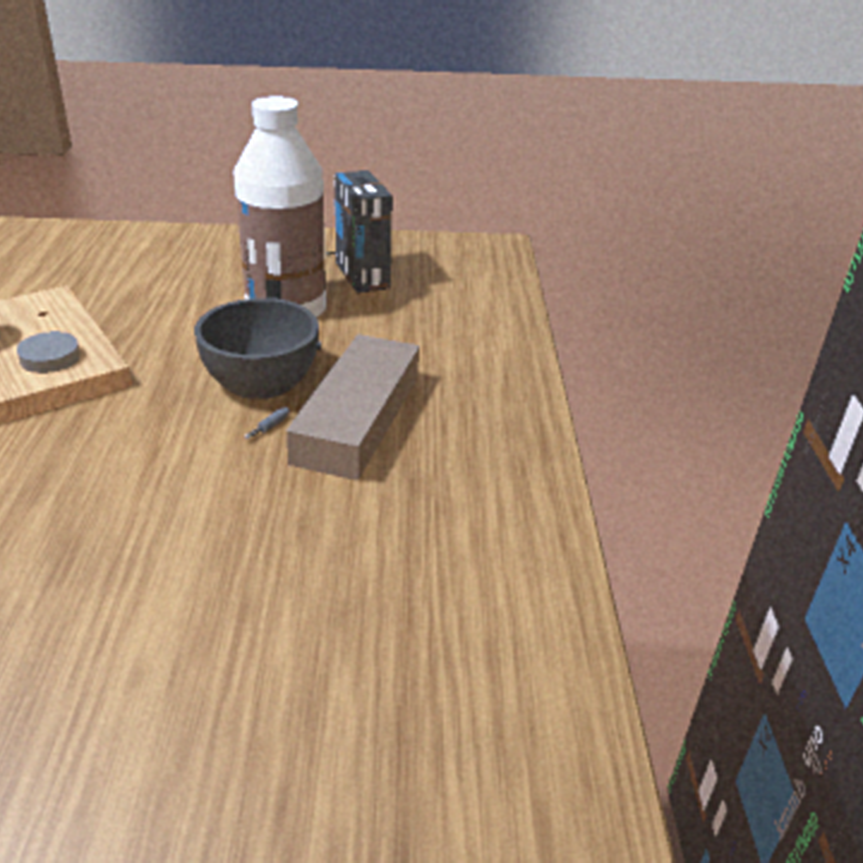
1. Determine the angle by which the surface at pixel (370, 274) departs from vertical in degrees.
0 degrees
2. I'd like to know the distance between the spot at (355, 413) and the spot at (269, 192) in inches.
7 in
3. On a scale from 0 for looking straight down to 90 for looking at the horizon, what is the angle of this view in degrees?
54 degrees
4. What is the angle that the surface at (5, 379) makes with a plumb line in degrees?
90 degrees
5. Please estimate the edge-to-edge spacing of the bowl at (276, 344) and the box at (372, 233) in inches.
4 in
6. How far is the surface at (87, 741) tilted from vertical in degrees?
90 degrees
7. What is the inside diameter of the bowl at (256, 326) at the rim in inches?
3 in
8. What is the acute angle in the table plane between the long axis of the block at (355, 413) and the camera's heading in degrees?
14 degrees
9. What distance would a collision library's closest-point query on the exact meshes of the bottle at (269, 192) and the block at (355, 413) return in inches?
3 in
